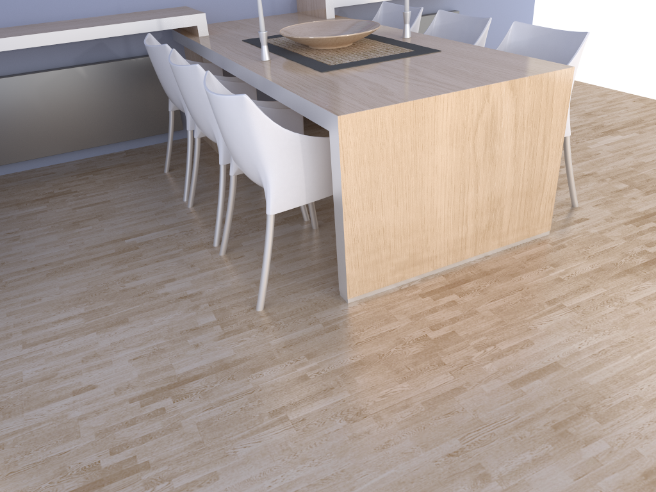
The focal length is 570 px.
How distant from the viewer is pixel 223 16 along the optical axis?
3.74 metres

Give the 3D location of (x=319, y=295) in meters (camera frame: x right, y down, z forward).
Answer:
(-0.03, 0.19, 2.19)

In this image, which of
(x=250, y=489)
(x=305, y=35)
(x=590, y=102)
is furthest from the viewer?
(x=590, y=102)

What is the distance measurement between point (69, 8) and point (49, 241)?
1.52m

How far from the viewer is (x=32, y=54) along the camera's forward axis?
11.0 feet

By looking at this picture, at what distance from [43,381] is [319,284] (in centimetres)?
102

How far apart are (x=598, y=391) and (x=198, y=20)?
279 centimetres

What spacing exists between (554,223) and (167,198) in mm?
1972

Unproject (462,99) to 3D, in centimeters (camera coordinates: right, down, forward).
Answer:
(46, -51, 197)

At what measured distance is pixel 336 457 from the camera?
1.52 meters

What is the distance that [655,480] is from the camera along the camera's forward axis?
4.61 ft

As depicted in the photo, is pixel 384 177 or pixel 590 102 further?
pixel 590 102

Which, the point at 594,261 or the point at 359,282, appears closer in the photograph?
the point at 359,282

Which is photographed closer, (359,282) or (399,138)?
(399,138)

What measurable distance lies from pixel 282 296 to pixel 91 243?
1075 millimetres

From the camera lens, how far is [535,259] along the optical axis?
91.4 inches

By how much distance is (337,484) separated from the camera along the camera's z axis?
4.75ft

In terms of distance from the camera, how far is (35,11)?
3.27 m

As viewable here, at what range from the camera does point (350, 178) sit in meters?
1.90

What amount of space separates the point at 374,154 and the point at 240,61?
1.04 meters

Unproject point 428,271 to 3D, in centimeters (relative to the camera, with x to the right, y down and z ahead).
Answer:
(40, 10, 225)

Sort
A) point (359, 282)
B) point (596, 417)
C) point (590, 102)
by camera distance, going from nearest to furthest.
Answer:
1. point (596, 417)
2. point (359, 282)
3. point (590, 102)

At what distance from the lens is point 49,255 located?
2.61 m
